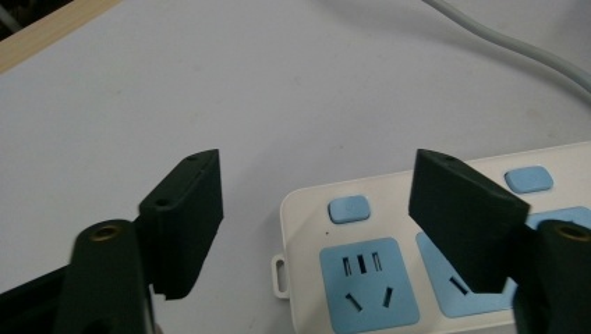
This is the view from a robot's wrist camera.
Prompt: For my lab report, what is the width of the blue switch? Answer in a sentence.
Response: The real width of the blue switch is roughly 1.2 cm.

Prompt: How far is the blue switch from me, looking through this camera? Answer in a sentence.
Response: The distance from the camera to the blue switch comes out to 14.0 cm.

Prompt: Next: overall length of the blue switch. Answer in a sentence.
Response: At full length, the blue switch measures close to 1.8 cm.

